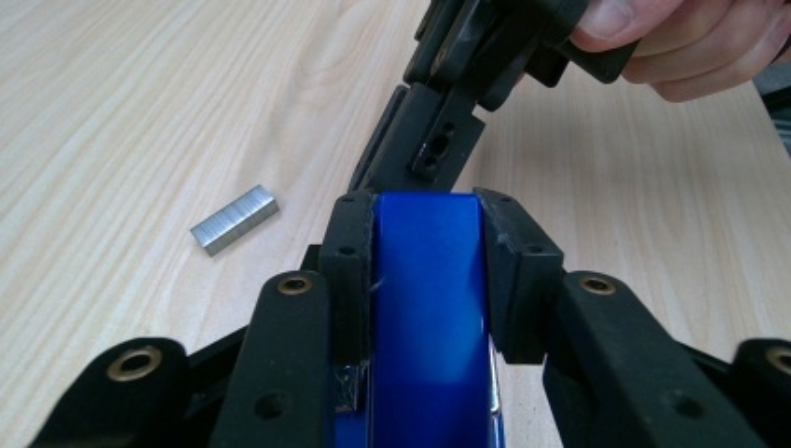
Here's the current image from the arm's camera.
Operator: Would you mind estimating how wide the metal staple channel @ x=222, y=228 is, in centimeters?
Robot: around 1.4 cm
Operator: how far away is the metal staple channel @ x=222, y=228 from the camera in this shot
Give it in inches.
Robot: around 6.7 in
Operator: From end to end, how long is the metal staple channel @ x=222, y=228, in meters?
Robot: around 0.035 m
